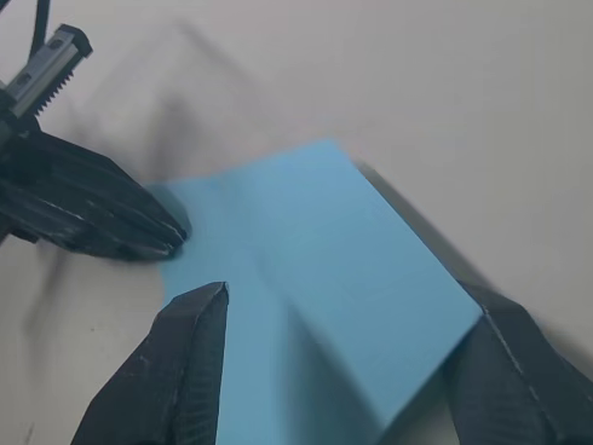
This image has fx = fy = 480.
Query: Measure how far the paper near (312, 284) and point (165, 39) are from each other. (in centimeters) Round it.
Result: ~19 cm.
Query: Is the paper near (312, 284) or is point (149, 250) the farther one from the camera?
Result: Point (149, 250).
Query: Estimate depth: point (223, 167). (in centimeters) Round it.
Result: ~17 cm.
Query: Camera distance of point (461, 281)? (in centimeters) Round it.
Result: ~10 cm.
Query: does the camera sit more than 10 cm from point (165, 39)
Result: Yes.
